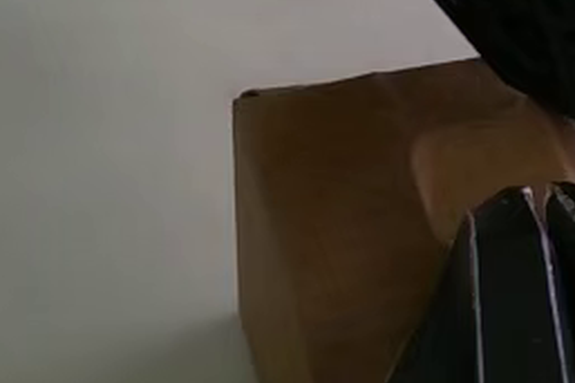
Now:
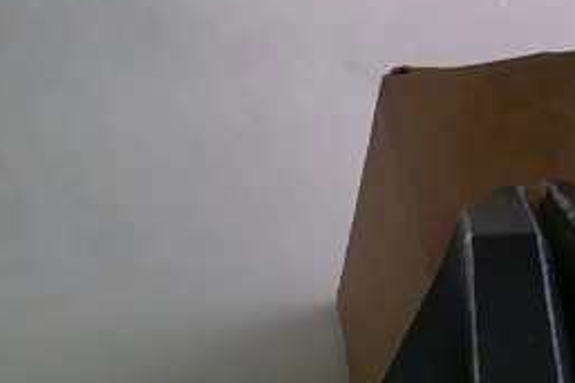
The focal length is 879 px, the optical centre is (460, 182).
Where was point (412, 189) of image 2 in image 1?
[255, 212]
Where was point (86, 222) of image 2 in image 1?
out of view
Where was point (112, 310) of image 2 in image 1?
[24, 356]
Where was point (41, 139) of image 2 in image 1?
out of view
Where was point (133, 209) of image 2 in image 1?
[35, 262]
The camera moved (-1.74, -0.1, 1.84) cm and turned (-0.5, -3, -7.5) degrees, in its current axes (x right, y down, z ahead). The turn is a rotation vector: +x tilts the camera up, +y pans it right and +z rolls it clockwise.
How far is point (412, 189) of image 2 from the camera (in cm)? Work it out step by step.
Match in image 1: (255, 212)
Lens distortion: small
Corrected for the turn = (255, 212) rotated by (0.5, 3, 7.5) degrees = (301, 180)
Shift in x = 301 − 412 = -111 px
Pixels from centre = 301 − 460 = -159 px
Depth = (focal length × move right − pixels from centre × move ahead) ÷ shift = (879 × (-1.74) − (-159) × 1.84) ÷ (-111) = (-1529.46 − (-292.56)) ÷ (-111) = -1236.9 ÷ (-111) = 11.1 cm
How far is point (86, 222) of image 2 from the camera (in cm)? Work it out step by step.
Match in image 1: out of view, so can't triangulate
Estimated depth ≈ 15.9 cm
